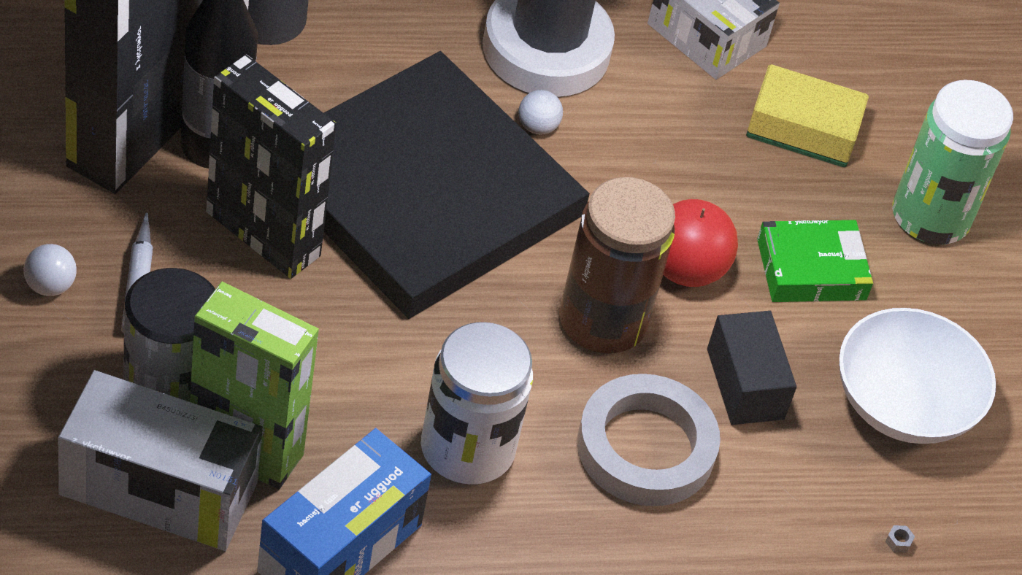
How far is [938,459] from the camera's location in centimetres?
210.9

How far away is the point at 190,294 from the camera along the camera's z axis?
197.4 cm

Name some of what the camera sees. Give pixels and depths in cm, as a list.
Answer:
- jar [477,403]: 194.3 cm

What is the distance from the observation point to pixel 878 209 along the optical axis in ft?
7.454

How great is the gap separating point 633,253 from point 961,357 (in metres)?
0.319

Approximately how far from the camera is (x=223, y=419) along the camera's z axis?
1942 millimetres

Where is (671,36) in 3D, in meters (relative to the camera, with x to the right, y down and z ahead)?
(0.149, -0.234, 2.360)

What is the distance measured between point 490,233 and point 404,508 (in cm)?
30.9

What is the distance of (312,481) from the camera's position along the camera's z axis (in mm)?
1924

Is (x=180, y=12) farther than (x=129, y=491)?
Yes

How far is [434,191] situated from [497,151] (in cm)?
7.5

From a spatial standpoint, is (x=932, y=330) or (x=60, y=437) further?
(x=932, y=330)

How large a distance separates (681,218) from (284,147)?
352 mm

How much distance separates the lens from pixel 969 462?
2.111 metres

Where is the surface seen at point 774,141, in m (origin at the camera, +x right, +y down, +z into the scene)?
(0.239, -0.133, 2.299)

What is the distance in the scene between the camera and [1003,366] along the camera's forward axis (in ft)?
7.150

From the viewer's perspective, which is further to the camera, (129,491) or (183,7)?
(183,7)

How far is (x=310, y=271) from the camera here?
7.034ft
